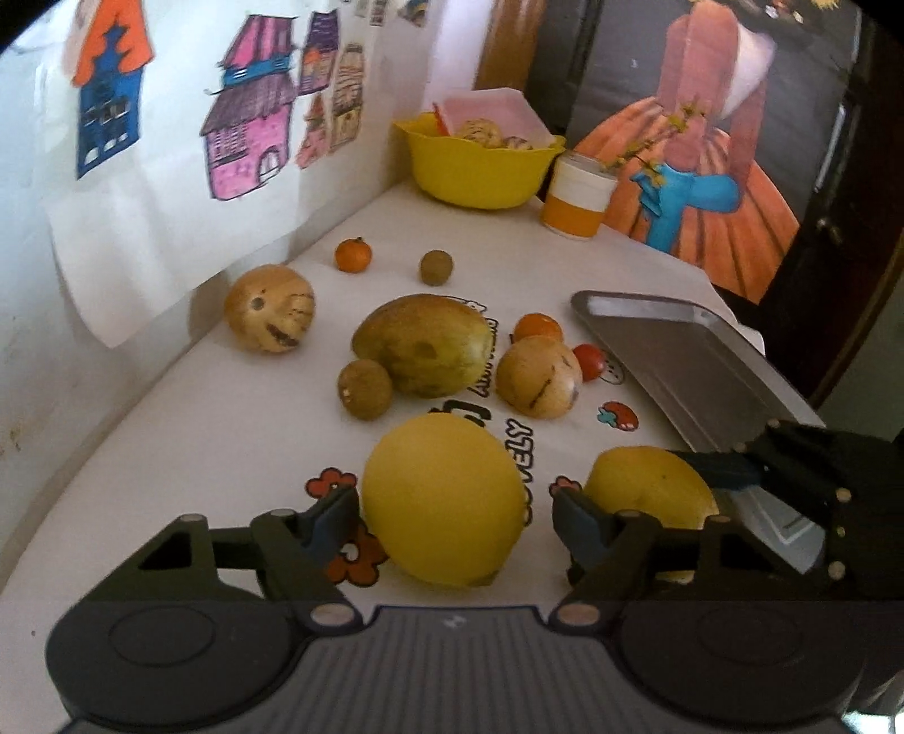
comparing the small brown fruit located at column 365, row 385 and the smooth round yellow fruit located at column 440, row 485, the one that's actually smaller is the small brown fruit.
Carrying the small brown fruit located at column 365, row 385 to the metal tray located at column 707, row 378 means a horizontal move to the right in the frame.
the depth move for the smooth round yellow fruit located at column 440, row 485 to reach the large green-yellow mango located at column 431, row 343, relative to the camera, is farther
